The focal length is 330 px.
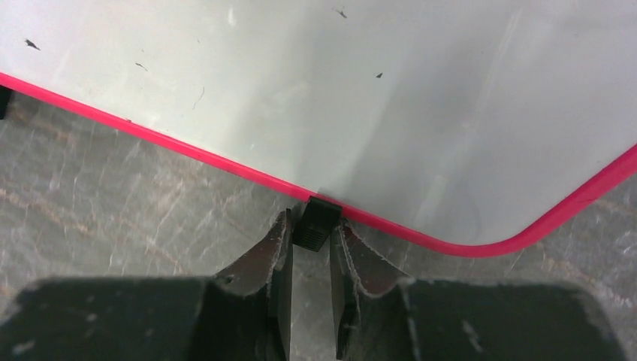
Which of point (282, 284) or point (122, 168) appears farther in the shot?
point (122, 168)

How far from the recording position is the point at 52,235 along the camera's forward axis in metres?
0.158

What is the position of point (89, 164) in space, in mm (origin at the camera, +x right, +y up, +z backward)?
(-110, 8, -156)

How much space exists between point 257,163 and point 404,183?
0.205ft

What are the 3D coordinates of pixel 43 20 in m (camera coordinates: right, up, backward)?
(-0.102, 0.060, -0.121)

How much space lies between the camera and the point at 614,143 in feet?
0.370

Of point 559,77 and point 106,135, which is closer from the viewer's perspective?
point 559,77

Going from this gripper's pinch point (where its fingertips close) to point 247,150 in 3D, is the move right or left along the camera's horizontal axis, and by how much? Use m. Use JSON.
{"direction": "left", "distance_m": 0.027}

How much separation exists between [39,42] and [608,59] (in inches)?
7.85

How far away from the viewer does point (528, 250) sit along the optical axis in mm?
155

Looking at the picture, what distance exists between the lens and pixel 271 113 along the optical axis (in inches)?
4.79

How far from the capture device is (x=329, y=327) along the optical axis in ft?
0.523

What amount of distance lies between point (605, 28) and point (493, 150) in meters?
0.048

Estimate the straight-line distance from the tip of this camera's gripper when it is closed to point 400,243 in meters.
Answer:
0.044

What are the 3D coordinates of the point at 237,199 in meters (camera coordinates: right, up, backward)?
(-0.038, -0.009, -0.155)

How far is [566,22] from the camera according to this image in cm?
10.0

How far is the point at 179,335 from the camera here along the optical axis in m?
0.032

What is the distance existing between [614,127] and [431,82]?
0.211 feet

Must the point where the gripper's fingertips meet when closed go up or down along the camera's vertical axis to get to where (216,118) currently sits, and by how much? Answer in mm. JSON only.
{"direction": "up", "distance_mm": 41}

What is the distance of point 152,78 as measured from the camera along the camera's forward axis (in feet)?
0.397

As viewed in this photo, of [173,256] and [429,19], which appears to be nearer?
[429,19]

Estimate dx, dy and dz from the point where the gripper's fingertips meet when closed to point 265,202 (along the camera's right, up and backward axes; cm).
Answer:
(-2.3, 0.7, -0.6)

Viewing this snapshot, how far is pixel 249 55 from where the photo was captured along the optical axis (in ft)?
0.372

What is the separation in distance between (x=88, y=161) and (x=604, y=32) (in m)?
0.210

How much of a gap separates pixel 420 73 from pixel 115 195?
14.7 cm

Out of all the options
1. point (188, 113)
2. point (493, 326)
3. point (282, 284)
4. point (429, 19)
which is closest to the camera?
point (493, 326)

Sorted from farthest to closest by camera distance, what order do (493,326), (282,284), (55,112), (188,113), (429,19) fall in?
(55,112)
(188,113)
(429,19)
(282,284)
(493,326)
